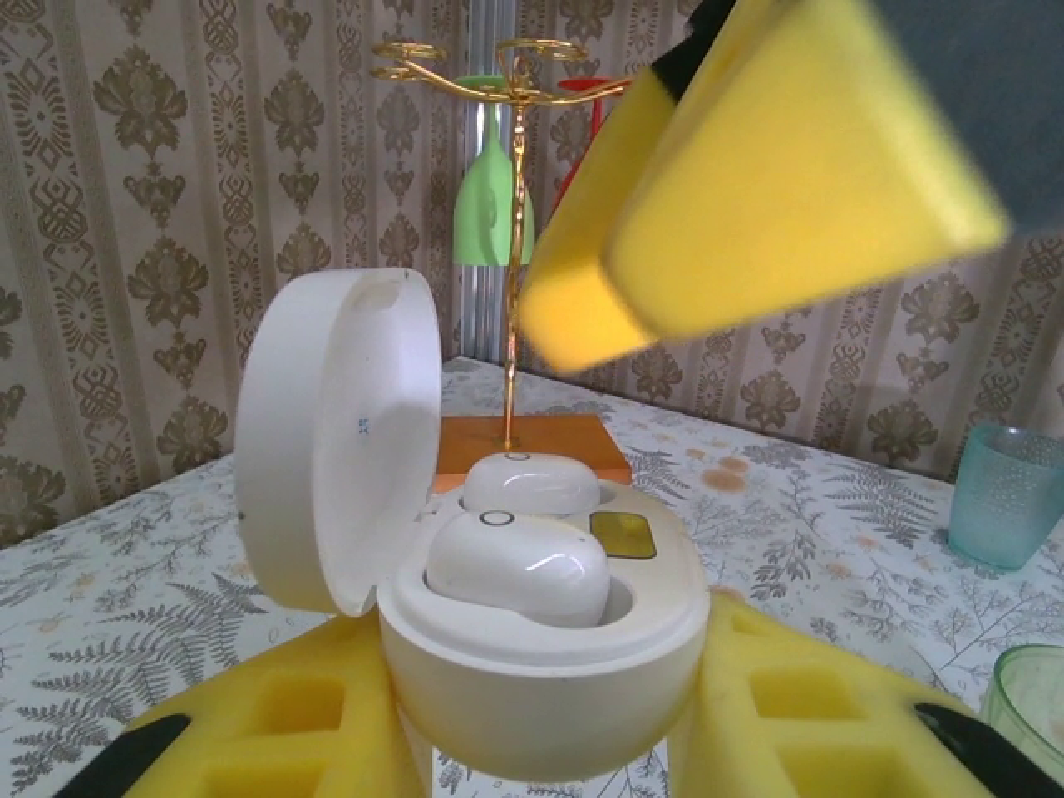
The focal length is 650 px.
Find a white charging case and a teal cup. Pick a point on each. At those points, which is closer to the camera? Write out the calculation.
White charging case: pixel (541, 667), depth ≈ 6.1 cm
Teal cup: pixel (1006, 492), depth ≈ 47.3 cm
Comparison: 6.1 < 47.3
Closer to the camera: white charging case
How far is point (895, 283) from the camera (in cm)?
65.5
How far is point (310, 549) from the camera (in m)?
0.061
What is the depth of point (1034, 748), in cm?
24.6
